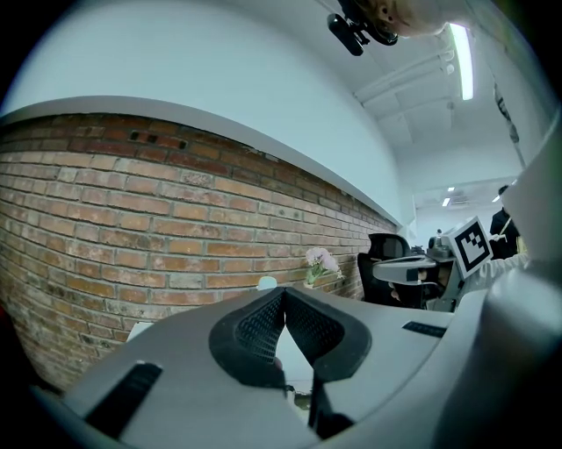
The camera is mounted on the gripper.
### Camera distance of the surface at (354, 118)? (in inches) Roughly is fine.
36 in

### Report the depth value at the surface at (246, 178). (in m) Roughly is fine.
0.50 m

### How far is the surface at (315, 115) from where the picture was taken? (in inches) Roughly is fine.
22 in

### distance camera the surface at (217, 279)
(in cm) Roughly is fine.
41 cm

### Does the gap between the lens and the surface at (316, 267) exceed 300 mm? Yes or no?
yes

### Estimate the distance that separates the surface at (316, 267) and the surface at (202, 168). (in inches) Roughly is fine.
23 in

